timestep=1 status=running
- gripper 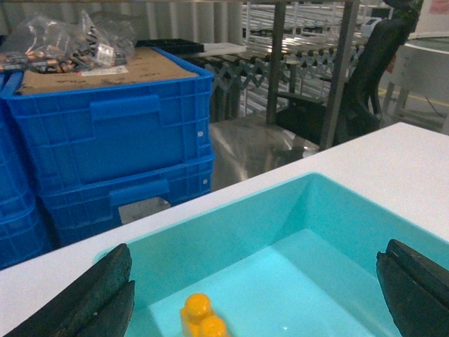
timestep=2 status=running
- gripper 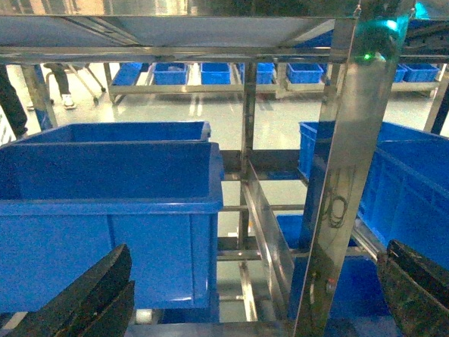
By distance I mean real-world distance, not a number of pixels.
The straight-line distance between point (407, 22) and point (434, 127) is 101 centimeters.
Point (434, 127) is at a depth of 103 centimeters.
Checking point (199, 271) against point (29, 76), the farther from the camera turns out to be point (29, 76).
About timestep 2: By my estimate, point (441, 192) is 41 centimeters from the camera.
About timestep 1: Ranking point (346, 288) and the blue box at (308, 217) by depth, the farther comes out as the blue box at (308, 217).
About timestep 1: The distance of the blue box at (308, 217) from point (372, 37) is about 104 centimeters.
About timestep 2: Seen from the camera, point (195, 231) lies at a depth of 39 centimeters.
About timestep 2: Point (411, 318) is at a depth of 8 centimeters.
